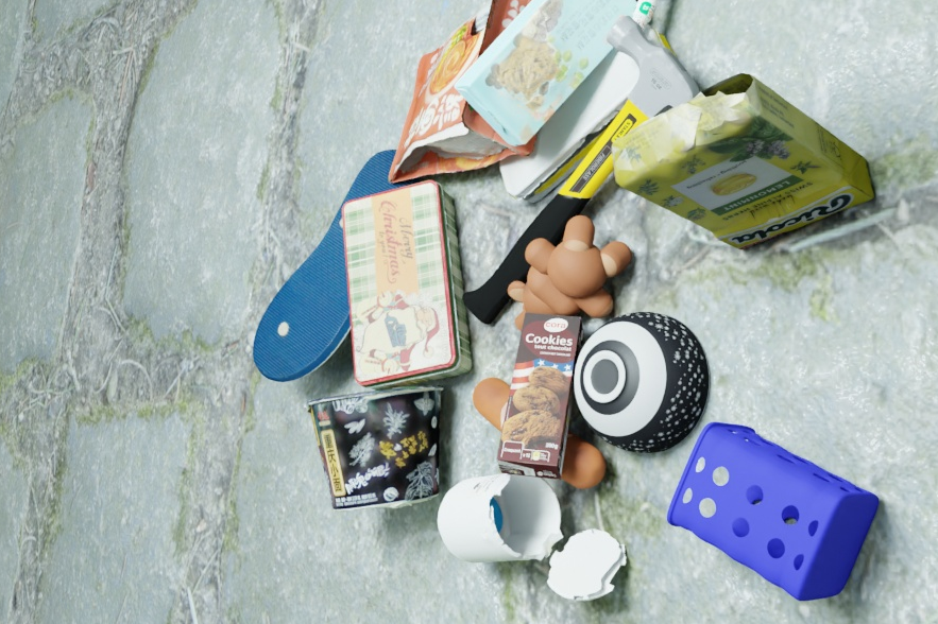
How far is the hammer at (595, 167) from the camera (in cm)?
89.4
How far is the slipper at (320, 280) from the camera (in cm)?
109.3
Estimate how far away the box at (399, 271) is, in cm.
100.1
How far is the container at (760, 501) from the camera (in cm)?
70.4
